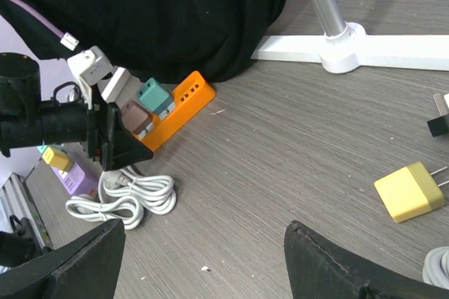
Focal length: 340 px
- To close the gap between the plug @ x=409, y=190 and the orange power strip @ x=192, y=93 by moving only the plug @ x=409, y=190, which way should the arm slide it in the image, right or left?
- Left.
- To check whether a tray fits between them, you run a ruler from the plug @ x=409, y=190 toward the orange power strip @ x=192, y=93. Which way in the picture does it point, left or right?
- Left.
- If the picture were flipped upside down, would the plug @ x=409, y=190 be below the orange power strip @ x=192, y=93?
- No.
